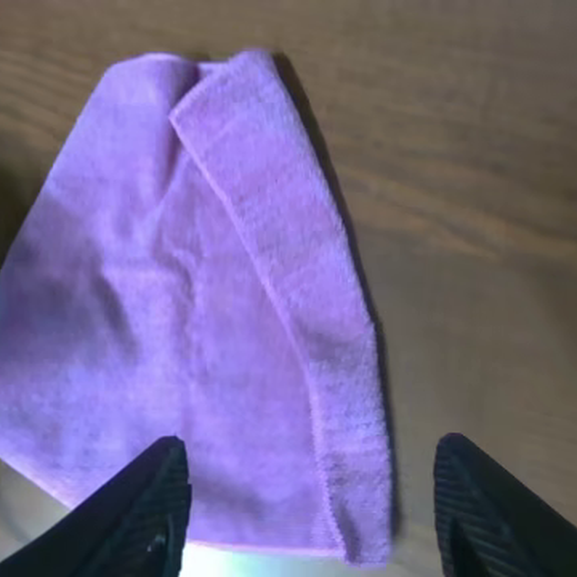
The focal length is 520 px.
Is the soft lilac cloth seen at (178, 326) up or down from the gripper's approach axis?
down
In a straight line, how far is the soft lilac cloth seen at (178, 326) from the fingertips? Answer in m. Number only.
0.240
